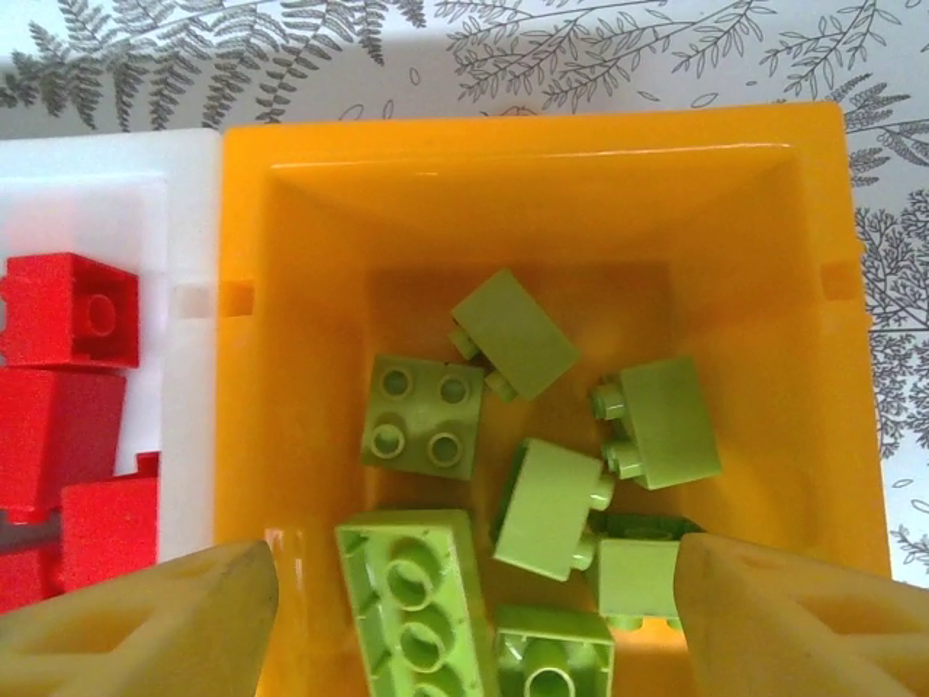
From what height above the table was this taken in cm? 18.1 centimeters
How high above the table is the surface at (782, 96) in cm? 0.0 centimeters
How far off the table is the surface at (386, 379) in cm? 2.3 centimeters
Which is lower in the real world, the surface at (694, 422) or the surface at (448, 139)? The surface at (694, 422)
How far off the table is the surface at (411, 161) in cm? 7.8 centimeters
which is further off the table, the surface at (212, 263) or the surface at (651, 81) The surface at (212, 263)
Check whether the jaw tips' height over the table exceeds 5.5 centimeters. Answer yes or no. Yes
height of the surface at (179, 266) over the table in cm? 7.8 centimeters
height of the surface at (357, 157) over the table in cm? 7.9 centimeters
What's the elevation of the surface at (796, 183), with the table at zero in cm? 7.6 centimeters
